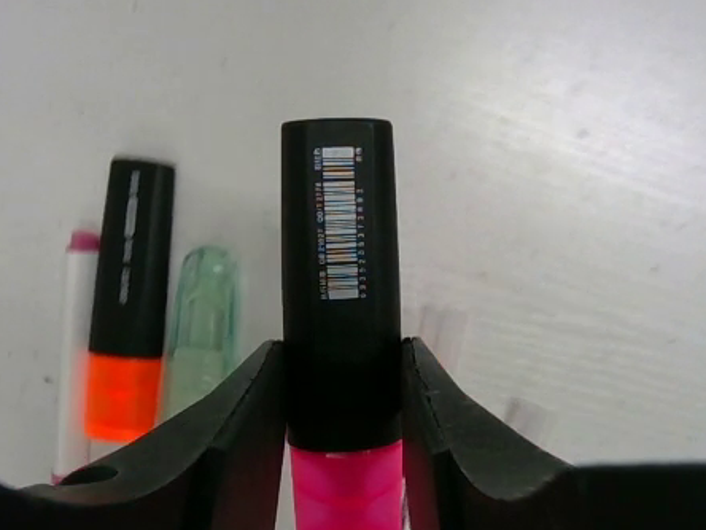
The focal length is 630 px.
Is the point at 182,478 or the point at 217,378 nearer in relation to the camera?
the point at 182,478

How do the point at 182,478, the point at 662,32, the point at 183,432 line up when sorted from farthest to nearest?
the point at 662,32 → the point at 183,432 → the point at 182,478

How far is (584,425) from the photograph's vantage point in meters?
0.235

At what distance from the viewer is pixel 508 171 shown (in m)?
0.231

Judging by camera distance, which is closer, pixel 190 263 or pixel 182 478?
pixel 182 478

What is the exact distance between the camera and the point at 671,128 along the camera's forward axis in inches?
8.92

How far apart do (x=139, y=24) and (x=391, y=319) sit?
0.166 m

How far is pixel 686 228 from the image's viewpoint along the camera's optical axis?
0.228 m

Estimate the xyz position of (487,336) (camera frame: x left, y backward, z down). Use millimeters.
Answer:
(-50, -235, 27)

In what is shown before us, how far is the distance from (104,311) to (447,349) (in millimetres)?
127

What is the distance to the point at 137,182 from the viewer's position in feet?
0.749

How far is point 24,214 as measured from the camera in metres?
0.243

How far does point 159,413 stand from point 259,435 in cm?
15.6

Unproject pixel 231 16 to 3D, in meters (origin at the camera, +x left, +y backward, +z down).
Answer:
(0.045, -0.234, -0.092)

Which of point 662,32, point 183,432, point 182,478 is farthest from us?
point 662,32

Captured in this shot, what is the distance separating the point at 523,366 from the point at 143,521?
204 millimetres

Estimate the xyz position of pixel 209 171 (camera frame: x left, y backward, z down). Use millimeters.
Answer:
(54, -238, -35)

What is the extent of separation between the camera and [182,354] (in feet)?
0.760

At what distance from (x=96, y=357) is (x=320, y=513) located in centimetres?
12.7

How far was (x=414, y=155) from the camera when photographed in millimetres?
233

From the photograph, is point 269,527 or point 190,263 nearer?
point 269,527

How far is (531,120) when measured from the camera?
0.230m
